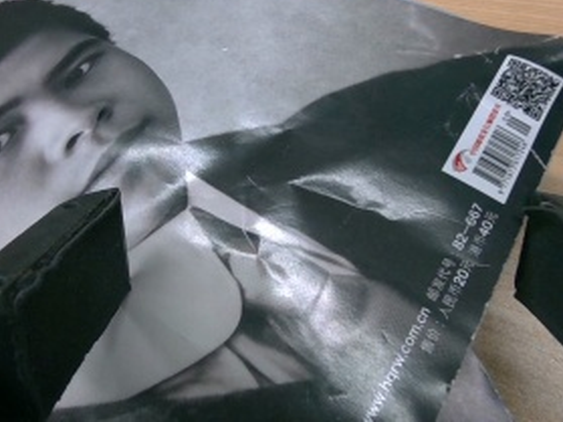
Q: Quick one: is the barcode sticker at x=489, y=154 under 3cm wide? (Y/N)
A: Y
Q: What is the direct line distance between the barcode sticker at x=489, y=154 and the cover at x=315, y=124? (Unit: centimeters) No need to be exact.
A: 4cm
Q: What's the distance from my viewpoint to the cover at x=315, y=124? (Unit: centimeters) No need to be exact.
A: I'd estimate 11cm.
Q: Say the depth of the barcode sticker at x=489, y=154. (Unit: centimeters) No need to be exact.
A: 10cm.
